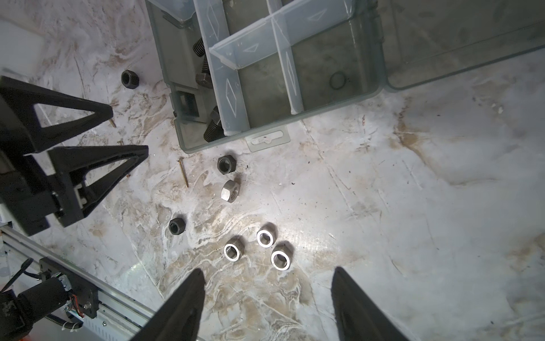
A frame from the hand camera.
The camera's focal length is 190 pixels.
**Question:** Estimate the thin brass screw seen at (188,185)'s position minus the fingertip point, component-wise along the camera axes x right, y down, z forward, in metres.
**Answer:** (-0.115, -0.028, 0.180)

